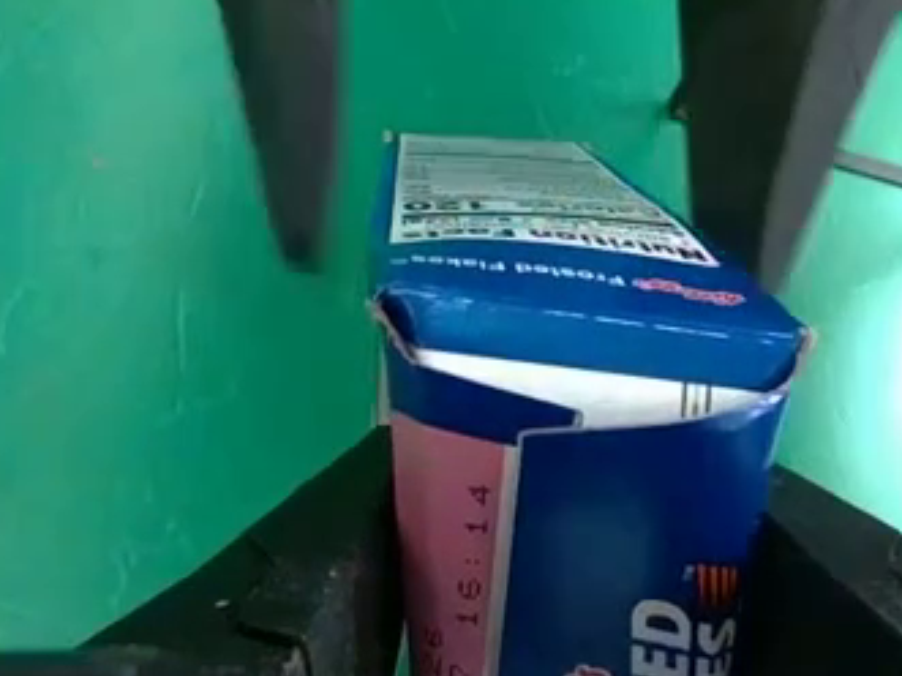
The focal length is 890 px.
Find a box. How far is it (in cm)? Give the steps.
Pixel: (589, 352)
Edges: (396, 477), (767, 477)
Size in the image = 767 - 396 = 371 px
Actual size ≈ 3.3 cm
Depth = focal length · actual size / size in the image = 890 · 3.3 / 371 = 7.9 cm
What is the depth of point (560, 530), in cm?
7.7
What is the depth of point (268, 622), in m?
0.061
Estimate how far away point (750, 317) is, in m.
0.079
